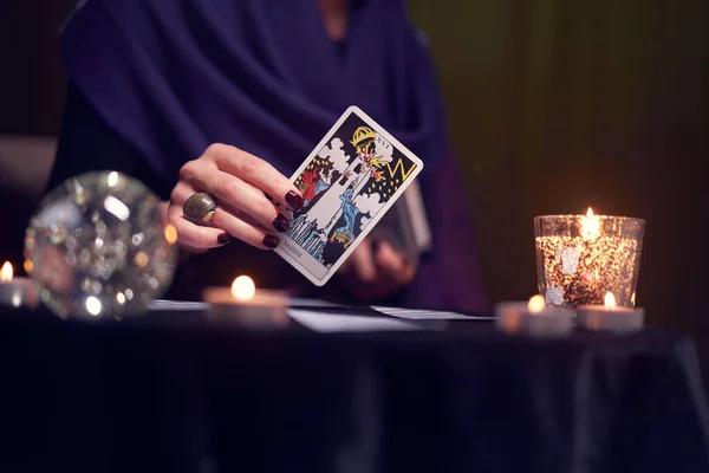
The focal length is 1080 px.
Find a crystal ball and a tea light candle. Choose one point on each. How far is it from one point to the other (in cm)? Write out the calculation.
Crystal ball: pixel (101, 247), depth ~ 58.8 cm
Tea light candle: pixel (247, 304), depth ~ 55.5 cm
Offset in the image plane ~ 8.8 cm
Depth offset = 58.8 - 55.5 = 3.3 cm
Straight-line distance = sqrt(offset in the image plane**2 + depth offset**2) = sqrt(8.8**2 + 3.3**2) = 9.4 cm
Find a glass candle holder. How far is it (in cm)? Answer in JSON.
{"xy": [587, 258], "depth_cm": 68.5}
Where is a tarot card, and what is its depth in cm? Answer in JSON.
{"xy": [345, 194], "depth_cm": 77.9}
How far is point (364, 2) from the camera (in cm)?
110.7
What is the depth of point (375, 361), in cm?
52.6
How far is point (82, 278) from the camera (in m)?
0.582
